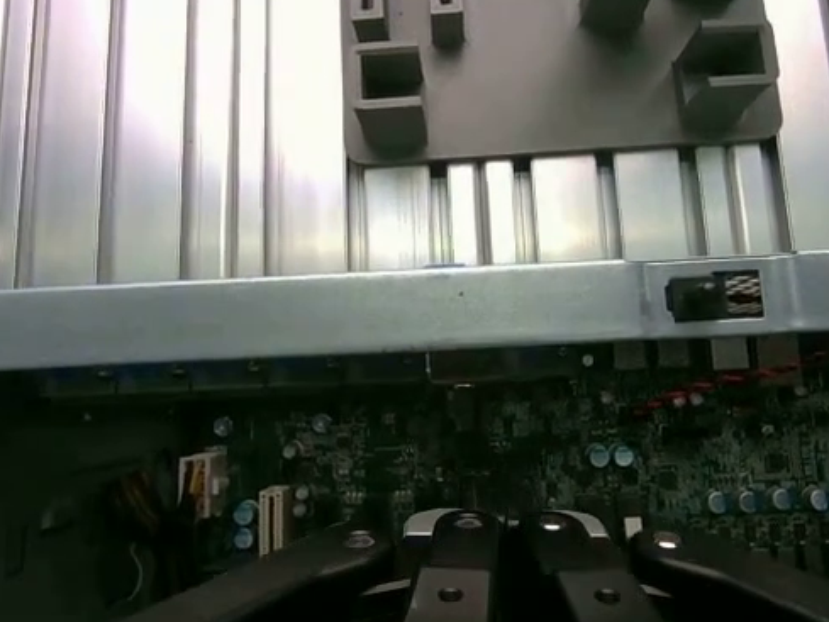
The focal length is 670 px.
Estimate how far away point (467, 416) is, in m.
0.282
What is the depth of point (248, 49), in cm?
33.5
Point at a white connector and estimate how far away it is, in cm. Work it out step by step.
Location: (204, 473)
Endpoints: (200, 453), (204, 517)
Size in pixels = √((204 - 200)² + (517 - 453)²) = 64 px
True size ≈ 2.4 cm
Depth = focal length × true size / size in pixels = 670 × 2.4 / 64 = 25.1 cm
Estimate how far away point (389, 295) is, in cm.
13.8
